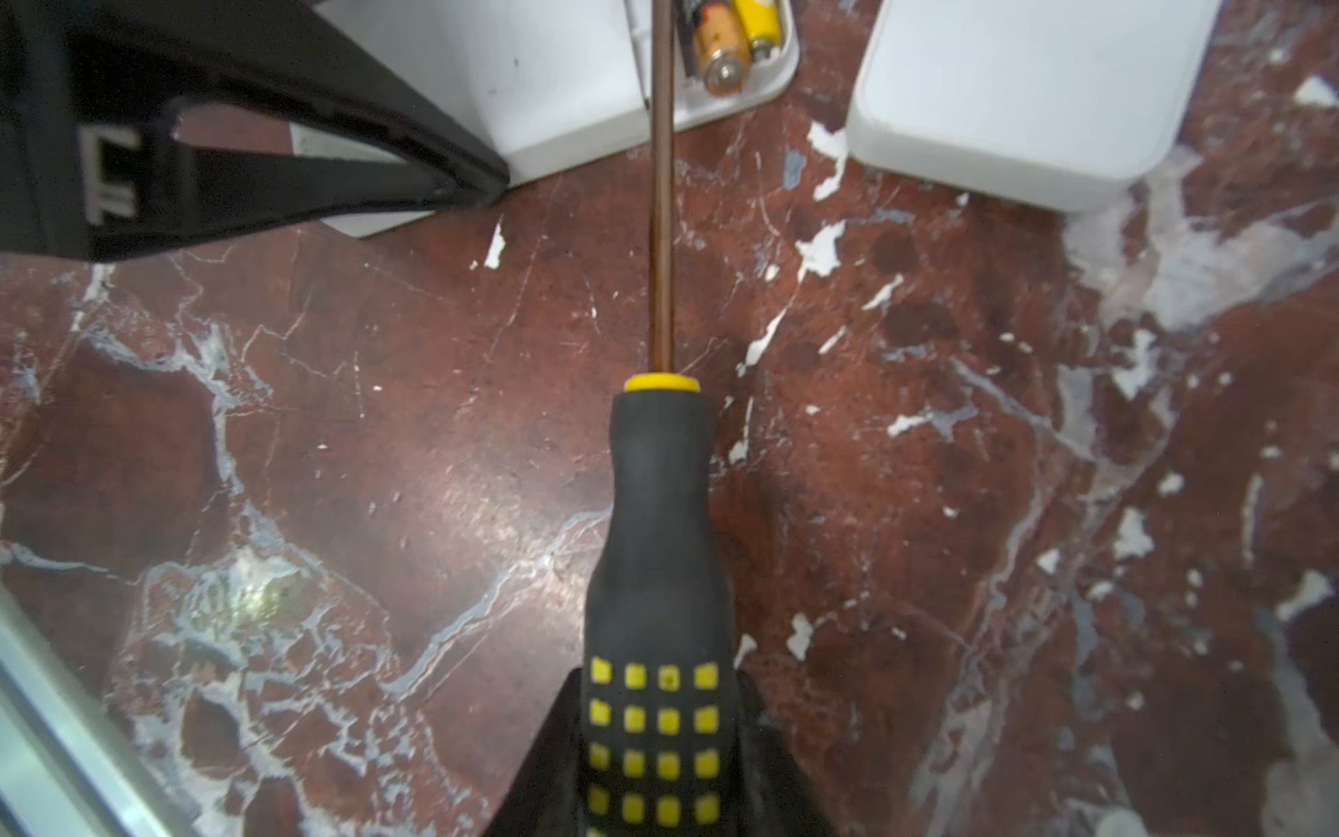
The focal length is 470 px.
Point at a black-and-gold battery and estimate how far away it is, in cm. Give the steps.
Pixel: (718, 47)
Endpoints: (696, 50), (745, 37)
Span in the image = sqrt((745 - 696)^2 + (50 - 37)^2) = 51 px
Real span: about 1.0 cm
Depth = focal length * real span / span in the image = 470 * 1.0 / 51 = 9.2 cm
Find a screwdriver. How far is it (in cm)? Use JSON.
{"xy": [657, 782], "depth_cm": 6.4}
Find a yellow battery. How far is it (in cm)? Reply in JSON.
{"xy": [769, 27], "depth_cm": 10.1}
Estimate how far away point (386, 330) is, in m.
0.13
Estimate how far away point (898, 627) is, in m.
0.10
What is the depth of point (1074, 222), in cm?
9.9
